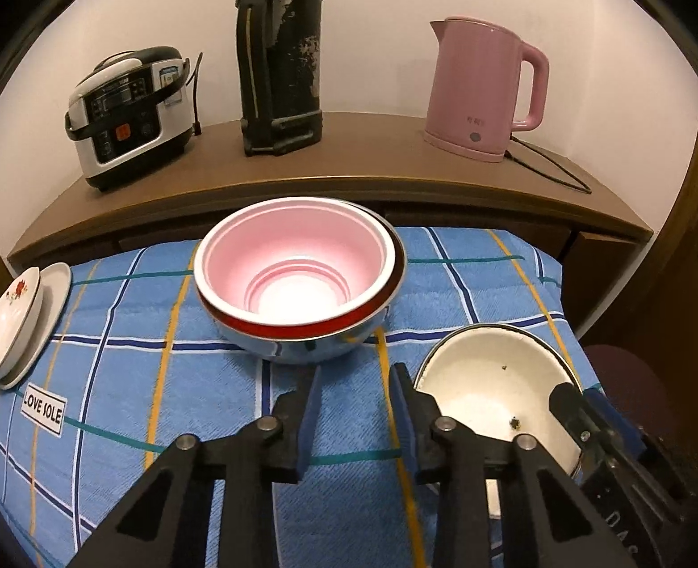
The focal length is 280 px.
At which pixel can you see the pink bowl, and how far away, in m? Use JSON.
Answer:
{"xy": [296, 273], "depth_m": 0.204}

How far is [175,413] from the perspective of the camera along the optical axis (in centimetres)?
13.7

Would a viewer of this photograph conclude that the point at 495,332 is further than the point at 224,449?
Yes

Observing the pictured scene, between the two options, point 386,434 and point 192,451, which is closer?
point 192,451

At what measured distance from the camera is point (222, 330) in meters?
0.13

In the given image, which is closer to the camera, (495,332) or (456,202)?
(495,332)

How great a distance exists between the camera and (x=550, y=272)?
276mm

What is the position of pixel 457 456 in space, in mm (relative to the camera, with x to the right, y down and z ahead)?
(30, 47, 60)

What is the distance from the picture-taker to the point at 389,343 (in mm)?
182

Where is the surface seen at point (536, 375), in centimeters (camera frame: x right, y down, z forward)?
(11.6, 5.5, 13.4)

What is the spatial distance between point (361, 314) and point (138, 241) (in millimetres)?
318

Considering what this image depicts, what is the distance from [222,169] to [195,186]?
0.04m

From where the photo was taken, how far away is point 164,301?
0.646 ft

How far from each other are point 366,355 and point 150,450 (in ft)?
0.53

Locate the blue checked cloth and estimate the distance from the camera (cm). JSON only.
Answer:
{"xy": [126, 372], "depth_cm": 14.9}

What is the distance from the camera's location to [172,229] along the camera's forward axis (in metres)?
0.27

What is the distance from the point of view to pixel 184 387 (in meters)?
0.15

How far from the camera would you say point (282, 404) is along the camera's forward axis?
8.9cm

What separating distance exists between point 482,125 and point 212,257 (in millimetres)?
384
